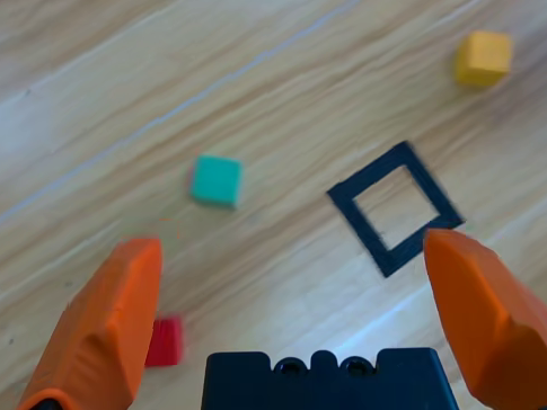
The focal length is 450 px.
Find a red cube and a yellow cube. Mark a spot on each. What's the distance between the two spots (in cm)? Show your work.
Red cube: at (162, 342), depth ≈ 38.4 cm
Yellow cube: at (482, 60), depth ≈ 42.5 cm
Gap across the image ≈ 39.7 cm
Depth gap = 42.5 − 38.4 = 4.1 cm
Total distance = √(gap across the image² + depth gap²) = √(39.7² + 4.1²) = 39.9 cm
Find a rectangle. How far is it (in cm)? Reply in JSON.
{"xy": [360, 232], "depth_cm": 43.7}
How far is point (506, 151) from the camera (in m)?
0.455
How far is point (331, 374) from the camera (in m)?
0.081
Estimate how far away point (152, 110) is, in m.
0.448
